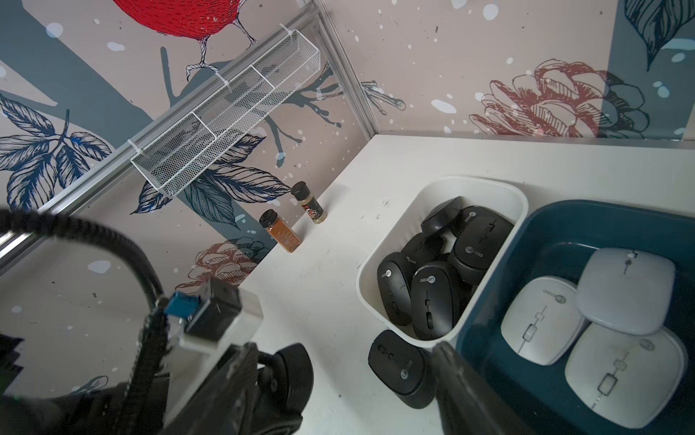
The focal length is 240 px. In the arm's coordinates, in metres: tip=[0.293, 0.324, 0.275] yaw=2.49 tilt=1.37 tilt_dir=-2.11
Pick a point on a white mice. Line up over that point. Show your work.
White mice: at (544, 323)
Where the gripper would land: below the picture
Gap right in the picture ≈ 0.111 m
Gap up in the picture ≈ 0.090 m
Picture right, in the arm's axes = (cos(yaw), sin(yaw)) = (cos(2.49), sin(2.49)) = (-0.795, 0.606)
Picture up, in the arm's axes = (-sin(yaw), cos(yaw)) = (-0.606, -0.795)
Move = gap right × picture right + gap up × picture up = 0.111 × (-0.795, 0.606) + 0.090 × (-0.606, -0.795) = (-0.143, -0.004) m
New position = tip + move = (0.293, 0.324) + (-0.143, -0.004) = (0.150, 0.320) m
Length of the move = √((-0.143)² + (-0.004)²) = 0.143 m
Lined up before the move (within 0.02 m)? 0.143 ≥ 0.02, so no
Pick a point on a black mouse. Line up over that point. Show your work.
Black mouse: at (399, 363)
Where the gripper would land: below the picture
Gap right in the picture ≈ -0.051 m
Gap up in the picture ≈ 0.082 m
Picture right, in the arm's axes = (cos(yaw), sin(yaw)) = (cos(2.49), sin(2.49)) = (-0.795, 0.606)
Picture up, in the arm's axes = (-sin(yaw), cos(yaw)) = (-0.606, -0.795)
Move = gap right × picture right + gap up × picture up = -0.051 × (-0.795, 0.606) + 0.082 × (-0.606, -0.795) = (-0.009, -0.096) m
New position = tip + move = (0.293, 0.324) + (-0.009, -0.096) = (0.284, 0.228) m
Length of the move = √((-0.009)² + (-0.096)²) = 0.096 m
Lined up before the move (within 0.02 m)? 0.096 ≥ 0.02, so no
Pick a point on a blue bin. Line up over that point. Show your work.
Blue bin: at (568, 228)
Where the gripper would land: below the picture
Gap right in the picture ≈ 0.189 m
Gap up in the picture ≈ 0.182 m
Picture right, in the arm's axes = (cos(yaw), sin(yaw)) = (cos(2.49), sin(2.49)) = (-0.795, 0.606)
Picture up, in the arm's axes = (-sin(yaw), cos(yaw)) = (-0.606, -0.795)
Move = gap right × picture right + gap up × picture up = 0.189 × (-0.795, 0.606) + 0.182 × (-0.606, -0.795) = (-0.261, -0.030) m
New position = tip + move = (0.293, 0.324) + (-0.261, -0.030) = (0.032, 0.294) m
Length of the move = √((-0.261)² + (-0.030)²) = 0.263 m
Lined up before the move (within 0.02 m)? 0.263 ≥ 0.02, so no
